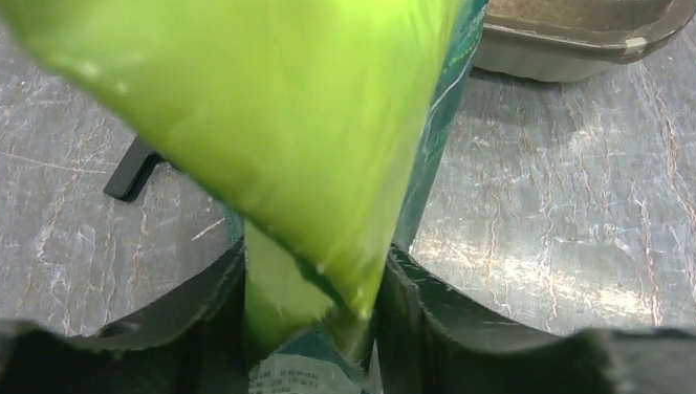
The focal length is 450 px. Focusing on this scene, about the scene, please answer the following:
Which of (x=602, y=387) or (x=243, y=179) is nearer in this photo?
(x=602, y=387)

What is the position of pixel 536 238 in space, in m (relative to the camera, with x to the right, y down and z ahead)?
(0.113, 0.025, 0.280)

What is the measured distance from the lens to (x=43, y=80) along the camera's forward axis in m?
0.311

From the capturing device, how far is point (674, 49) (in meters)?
0.331

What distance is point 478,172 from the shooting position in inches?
11.58

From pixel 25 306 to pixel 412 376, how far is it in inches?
10.68

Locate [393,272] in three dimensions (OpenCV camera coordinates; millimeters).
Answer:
(10, 18, 107)

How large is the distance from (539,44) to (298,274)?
228 millimetres

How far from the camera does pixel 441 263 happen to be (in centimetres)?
27.3

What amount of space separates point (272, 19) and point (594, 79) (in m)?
0.317

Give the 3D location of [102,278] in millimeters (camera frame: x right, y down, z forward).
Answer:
(-148, 49, 264)

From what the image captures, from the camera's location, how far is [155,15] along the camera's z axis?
0.197 ft

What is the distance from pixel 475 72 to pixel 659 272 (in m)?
0.168

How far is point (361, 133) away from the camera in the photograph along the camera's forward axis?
79 millimetres

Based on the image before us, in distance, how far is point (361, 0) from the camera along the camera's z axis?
0.249ft

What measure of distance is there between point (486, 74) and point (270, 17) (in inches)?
11.04

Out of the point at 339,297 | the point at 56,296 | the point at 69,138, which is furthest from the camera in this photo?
the point at 69,138

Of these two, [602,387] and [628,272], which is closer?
[602,387]

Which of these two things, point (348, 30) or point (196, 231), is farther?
point (196, 231)

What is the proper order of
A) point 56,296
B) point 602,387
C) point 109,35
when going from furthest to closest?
point 56,296 > point 109,35 > point 602,387

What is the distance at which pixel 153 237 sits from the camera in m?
0.274

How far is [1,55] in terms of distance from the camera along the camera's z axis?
12.52 inches

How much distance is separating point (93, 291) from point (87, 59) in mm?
247
